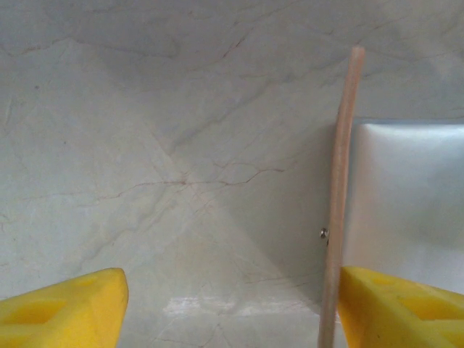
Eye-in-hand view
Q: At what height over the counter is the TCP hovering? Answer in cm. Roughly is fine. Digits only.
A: 5
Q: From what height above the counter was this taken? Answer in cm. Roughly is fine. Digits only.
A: 15
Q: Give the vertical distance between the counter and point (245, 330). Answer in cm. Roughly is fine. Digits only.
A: 0
